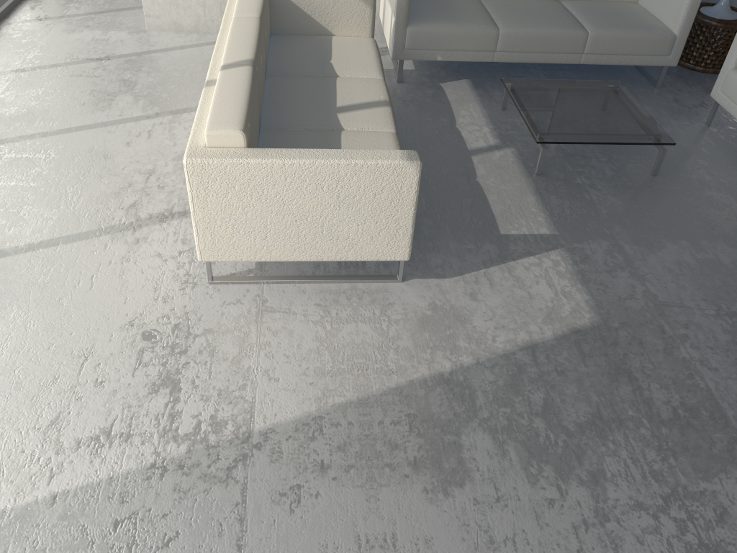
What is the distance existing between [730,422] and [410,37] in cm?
278

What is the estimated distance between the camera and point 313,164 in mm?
2148

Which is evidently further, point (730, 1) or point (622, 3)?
point (730, 1)

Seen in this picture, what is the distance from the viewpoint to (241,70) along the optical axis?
2.51 metres

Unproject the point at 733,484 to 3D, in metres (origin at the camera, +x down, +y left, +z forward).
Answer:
(0.64, -1.12, 1.95)

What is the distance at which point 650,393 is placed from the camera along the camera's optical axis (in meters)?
2.22

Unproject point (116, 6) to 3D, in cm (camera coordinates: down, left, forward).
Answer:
(-206, 192, 488)

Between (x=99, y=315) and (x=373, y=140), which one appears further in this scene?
(x=373, y=140)

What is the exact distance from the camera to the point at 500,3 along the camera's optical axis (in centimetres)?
425

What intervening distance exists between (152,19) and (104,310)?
9.61ft

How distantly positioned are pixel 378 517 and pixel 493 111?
8.97 feet

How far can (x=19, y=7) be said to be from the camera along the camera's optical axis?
475 centimetres

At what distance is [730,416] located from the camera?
7.08 feet

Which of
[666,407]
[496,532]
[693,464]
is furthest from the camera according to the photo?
[666,407]

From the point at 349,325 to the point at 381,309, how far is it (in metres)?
0.16

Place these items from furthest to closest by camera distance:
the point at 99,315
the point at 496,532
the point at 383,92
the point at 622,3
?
the point at 622,3, the point at 383,92, the point at 99,315, the point at 496,532

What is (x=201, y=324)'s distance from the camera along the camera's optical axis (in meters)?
2.35

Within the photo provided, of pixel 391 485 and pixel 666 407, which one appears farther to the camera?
pixel 666 407

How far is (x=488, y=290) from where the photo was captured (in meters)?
2.59

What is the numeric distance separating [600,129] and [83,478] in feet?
9.37

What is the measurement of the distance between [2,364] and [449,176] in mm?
2138

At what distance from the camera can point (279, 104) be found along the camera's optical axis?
2.92 m

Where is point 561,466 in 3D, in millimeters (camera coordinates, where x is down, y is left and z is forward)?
(586, -597, 1973)
